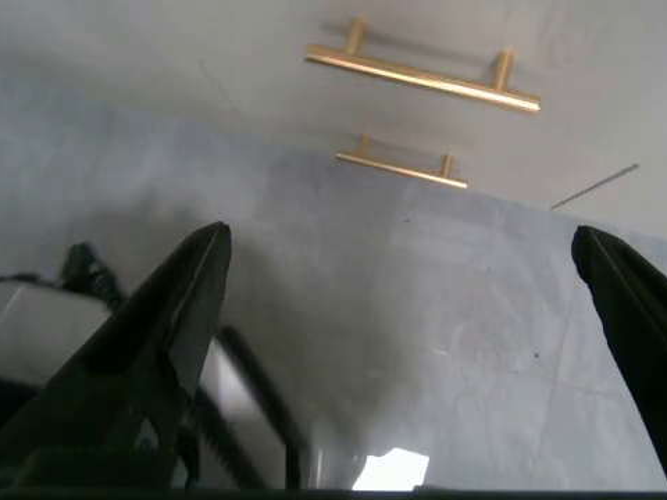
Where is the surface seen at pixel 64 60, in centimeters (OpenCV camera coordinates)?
(-28.9, -20.5, 51.4)

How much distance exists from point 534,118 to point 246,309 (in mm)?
488

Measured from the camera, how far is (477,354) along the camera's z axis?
63.3cm

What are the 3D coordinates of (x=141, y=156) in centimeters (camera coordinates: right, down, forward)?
(-30.2, -14.8, 74.3)

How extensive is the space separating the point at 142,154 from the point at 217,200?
0.141 metres

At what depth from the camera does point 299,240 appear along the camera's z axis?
0.692 meters

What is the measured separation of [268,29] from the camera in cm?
33.0

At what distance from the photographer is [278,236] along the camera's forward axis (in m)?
0.698

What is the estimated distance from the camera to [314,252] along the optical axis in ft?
2.251

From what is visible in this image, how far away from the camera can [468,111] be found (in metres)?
0.367

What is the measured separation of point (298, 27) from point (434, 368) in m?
0.487

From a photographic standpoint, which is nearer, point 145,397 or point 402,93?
point 145,397

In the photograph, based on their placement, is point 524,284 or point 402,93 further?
point 524,284

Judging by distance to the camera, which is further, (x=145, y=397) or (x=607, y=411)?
(x=607, y=411)

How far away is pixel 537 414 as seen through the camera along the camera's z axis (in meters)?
0.617

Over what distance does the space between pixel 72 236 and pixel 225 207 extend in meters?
0.248

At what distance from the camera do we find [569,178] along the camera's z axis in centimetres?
45.4

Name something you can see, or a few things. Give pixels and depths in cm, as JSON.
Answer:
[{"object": "grey floor", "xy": [485, 320], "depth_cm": 63.8}]
